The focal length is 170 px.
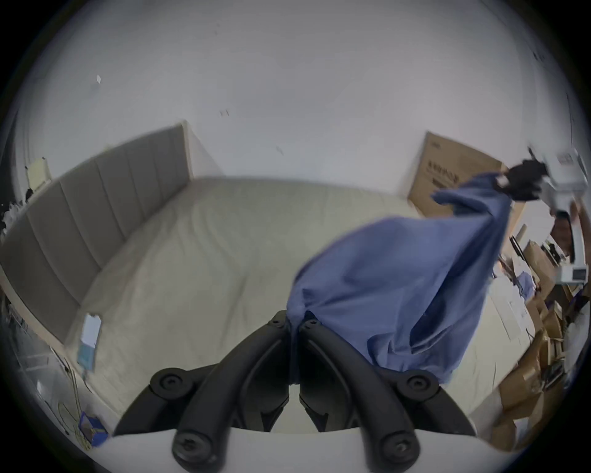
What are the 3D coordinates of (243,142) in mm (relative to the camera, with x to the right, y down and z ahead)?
(-298, -538, 873)

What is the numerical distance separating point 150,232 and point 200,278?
0.359m

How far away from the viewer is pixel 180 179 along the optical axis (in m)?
0.844

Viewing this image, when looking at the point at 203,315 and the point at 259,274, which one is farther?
the point at 259,274

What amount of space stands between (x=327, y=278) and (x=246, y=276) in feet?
1.226

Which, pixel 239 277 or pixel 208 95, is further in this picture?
pixel 208 95

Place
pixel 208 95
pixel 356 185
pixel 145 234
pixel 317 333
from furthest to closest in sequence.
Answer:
pixel 356 185
pixel 208 95
pixel 145 234
pixel 317 333

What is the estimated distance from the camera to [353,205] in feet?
2.817

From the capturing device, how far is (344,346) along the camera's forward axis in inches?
2.61

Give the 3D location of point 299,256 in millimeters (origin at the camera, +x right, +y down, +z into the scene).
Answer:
(11, 57, 531)

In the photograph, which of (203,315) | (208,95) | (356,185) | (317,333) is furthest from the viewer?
(356,185)

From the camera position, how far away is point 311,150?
2.988 ft

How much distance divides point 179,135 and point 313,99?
77.1cm

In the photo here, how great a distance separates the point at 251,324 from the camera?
0.346 meters

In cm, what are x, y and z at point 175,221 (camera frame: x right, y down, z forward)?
(-49.0, -6.6, 60.1)

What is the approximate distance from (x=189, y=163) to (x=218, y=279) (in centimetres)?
89.3

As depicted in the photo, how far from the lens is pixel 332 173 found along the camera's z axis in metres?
0.990

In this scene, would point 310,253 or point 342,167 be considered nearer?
point 310,253

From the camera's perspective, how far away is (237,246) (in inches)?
21.00

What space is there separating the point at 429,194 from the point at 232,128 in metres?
1.206

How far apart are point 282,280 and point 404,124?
1088mm

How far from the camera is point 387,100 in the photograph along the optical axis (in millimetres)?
696

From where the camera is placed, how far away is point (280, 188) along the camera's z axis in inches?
36.05
